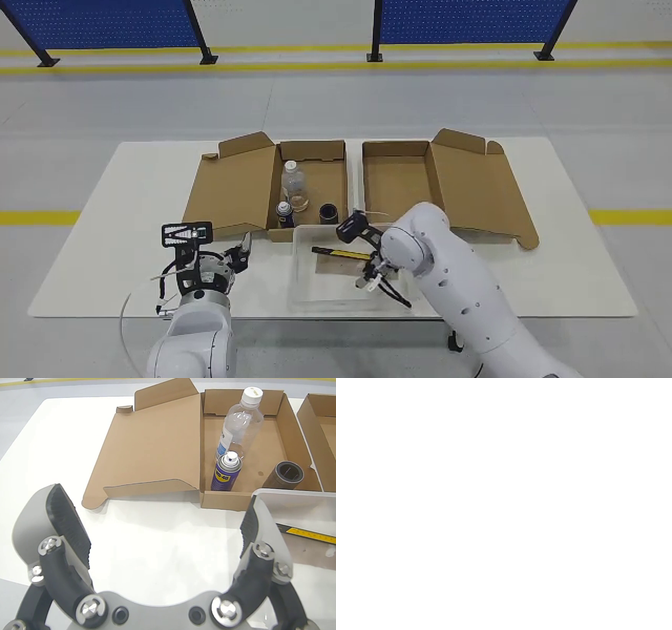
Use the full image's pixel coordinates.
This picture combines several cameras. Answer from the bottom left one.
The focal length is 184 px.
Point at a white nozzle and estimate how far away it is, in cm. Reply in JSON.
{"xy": [232, 458], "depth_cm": 31.0}
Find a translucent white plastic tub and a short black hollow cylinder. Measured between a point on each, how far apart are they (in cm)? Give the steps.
Translucent white plastic tub: pixel (318, 495), depth ≈ 27.7 cm
Short black hollow cylinder: pixel (284, 475), depth ≈ 35.1 cm
Offset in the image plane ≈ 3.5 cm
Depth offset = 35.1 - 27.7 = 7.4 cm
Distance = √(offset in the image plane² + depth offset²) = √(3.5² + 7.4²) = 8.2 cm
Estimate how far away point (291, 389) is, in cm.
181.3
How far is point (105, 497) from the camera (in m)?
0.406
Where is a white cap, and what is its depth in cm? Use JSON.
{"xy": [252, 397], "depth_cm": 27.9}
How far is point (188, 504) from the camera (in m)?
0.396
